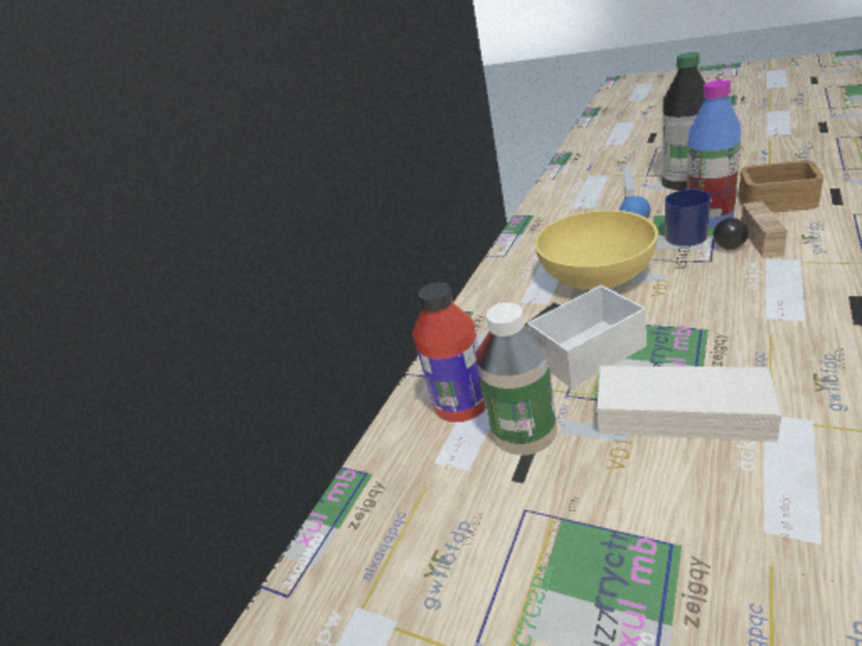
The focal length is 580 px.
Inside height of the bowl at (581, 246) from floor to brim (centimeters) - 5.5 cm
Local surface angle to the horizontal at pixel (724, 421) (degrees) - 88 degrees
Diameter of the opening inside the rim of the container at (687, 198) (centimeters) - 5.2 cm
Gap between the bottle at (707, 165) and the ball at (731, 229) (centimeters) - 3.9 cm
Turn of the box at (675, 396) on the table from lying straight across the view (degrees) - 16 degrees
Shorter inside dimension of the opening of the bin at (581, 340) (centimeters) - 6.2 cm
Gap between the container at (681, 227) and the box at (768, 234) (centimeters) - 4.3 cm
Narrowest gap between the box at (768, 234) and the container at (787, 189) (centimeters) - 3.1 cm
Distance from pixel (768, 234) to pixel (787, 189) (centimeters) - 12.6 cm
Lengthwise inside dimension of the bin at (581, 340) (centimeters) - 9.7 cm
